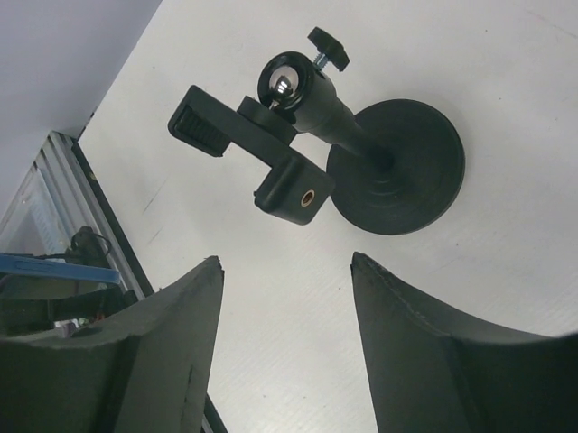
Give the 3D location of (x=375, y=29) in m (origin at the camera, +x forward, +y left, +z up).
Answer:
(0.315, -0.077, 0.173)

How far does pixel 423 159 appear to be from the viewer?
27.1 cm

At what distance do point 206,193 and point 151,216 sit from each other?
0.320ft

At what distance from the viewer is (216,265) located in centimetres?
13.8

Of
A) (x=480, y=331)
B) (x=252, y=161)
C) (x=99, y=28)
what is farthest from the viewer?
(x=99, y=28)

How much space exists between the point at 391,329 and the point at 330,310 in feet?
0.736

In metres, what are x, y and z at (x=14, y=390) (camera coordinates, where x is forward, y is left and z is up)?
(0.043, 0.034, -0.021)

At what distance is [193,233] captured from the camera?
40.7cm

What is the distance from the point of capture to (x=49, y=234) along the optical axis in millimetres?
569

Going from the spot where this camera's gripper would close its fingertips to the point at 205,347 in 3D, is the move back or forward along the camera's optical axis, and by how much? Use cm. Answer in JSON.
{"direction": "back", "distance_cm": 3.0}

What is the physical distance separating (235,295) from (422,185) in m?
0.214

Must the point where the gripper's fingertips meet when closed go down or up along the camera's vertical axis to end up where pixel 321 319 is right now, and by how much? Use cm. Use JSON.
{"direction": "down", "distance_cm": 7.1}

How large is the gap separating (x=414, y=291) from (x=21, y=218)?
2.435 ft

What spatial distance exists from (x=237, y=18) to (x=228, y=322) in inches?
13.48

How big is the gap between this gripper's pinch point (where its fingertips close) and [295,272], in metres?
0.186

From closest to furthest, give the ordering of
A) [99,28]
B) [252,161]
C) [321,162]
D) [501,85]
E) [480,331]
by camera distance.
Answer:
[480,331] < [501,85] < [321,162] < [252,161] < [99,28]

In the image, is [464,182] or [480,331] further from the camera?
[464,182]

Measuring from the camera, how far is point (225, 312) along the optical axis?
0.372m

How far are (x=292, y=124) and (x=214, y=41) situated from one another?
0.334 metres

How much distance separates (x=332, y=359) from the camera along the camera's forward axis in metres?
0.306

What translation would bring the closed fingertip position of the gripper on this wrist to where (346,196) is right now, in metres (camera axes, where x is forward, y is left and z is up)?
(0.154, -0.050, 0.039)

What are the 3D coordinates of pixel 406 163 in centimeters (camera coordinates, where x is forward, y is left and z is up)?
(27.6, -9.2, 4.5)

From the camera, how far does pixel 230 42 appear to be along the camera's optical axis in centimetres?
40.6

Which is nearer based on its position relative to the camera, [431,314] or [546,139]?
[431,314]

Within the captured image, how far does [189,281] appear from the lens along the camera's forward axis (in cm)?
11.2

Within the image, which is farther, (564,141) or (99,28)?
(99,28)

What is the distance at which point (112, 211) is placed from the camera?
497mm
